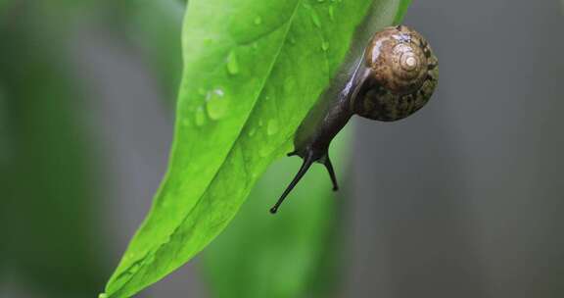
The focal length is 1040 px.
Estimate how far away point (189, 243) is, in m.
0.118
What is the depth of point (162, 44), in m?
0.217
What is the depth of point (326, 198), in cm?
19.9
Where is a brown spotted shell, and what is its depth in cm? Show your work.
Position in the image: (397, 74)
Edge pixels: (379, 120), (413, 30)
Size in pixels = √((413 - 379)² + (120 - 30)²) = 96 px
Physical size ≈ 1.4 cm
Distance = focal length × physical size / size in pixels = 1040 × 1.4 / 96 = 15.2 cm
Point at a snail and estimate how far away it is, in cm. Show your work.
Position in the image: (368, 94)
Edge pixels: (270, 210), (425, 41)
Size in pixels = √((425 - 270)² + (210 - 41)²) = 229 px
Physical size ≈ 3.4 cm
Distance = focal length × physical size / size in pixels = 1040 × 3.4 / 229 = 15.4 cm
